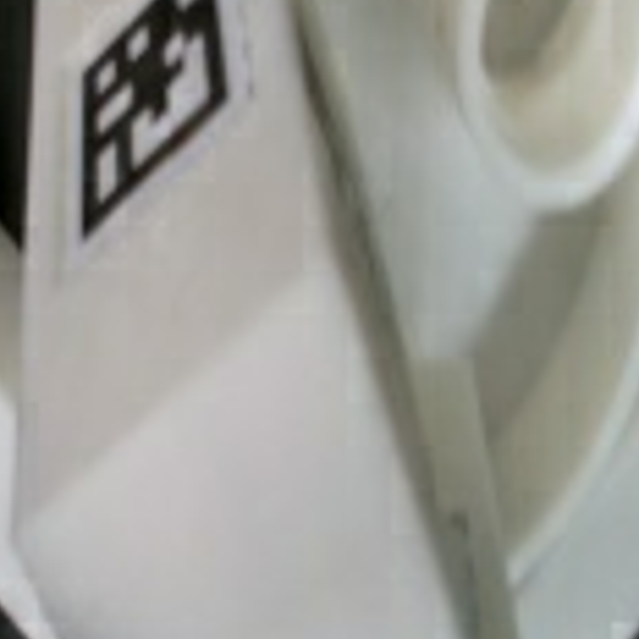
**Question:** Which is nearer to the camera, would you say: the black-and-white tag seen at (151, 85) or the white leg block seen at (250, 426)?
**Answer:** the white leg block

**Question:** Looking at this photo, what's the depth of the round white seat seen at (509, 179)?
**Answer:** 14.3 cm

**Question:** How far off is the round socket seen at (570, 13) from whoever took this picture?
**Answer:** 15.9 cm

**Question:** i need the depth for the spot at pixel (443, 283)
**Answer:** 17.0 cm

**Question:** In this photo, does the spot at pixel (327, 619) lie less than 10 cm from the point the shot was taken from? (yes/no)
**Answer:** yes

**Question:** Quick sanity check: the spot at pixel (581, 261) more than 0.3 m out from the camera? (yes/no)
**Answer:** no

